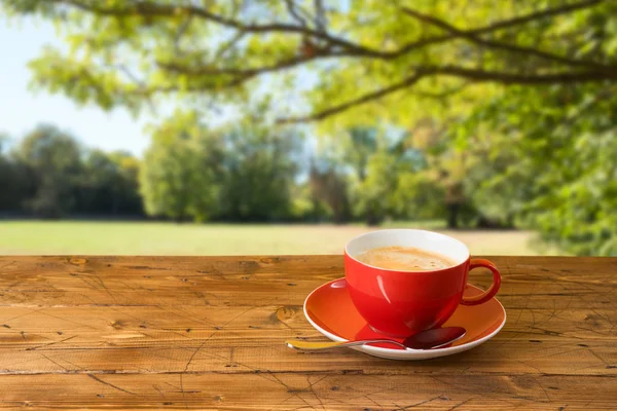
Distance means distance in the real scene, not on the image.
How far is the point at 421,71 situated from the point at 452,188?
14.3ft

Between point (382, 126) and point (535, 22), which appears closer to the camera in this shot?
point (535, 22)

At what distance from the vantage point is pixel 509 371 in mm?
515

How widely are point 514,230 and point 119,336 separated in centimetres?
808

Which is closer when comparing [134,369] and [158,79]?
[134,369]

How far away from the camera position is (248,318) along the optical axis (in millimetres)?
649

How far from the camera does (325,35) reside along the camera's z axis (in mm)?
3465

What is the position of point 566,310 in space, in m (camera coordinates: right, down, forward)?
(0.37, 0.15, 0.68)

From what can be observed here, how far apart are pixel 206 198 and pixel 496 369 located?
23.6ft

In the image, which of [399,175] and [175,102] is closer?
[175,102]

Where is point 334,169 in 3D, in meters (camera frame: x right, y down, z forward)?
(0.41, -0.58, 7.55)

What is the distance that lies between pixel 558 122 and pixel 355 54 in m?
1.62

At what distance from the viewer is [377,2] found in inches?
146

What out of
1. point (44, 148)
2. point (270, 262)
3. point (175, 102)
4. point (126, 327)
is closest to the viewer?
point (126, 327)

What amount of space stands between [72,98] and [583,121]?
3729 mm

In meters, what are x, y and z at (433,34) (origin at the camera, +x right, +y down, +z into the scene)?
(0.96, -1.31, 3.65)

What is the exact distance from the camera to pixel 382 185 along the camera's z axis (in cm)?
755

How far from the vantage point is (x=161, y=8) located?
346cm

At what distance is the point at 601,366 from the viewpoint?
20.7 inches

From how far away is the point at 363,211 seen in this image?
7.60 meters

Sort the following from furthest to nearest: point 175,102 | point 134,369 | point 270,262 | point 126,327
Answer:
point 175,102 → point 270,262 → point 126,327 → point 134,369

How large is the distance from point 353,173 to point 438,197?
1409 millimetres

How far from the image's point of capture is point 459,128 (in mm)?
3111
